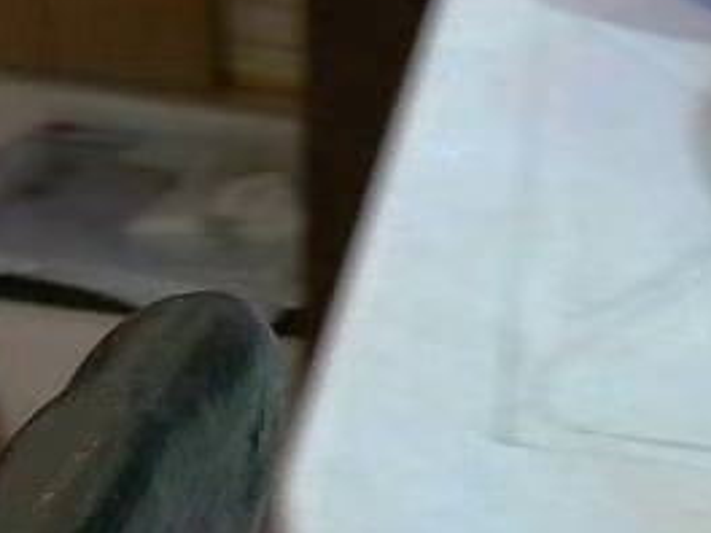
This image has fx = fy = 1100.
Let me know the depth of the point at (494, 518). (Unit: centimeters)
15.3 cm
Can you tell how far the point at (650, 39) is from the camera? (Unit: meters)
0.287 m
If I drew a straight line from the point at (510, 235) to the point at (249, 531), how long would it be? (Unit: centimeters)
12.1 cm
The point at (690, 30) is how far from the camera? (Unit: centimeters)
29.2 cm
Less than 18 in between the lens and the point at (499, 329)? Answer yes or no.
Yes
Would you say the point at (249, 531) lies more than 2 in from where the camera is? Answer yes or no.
Yes
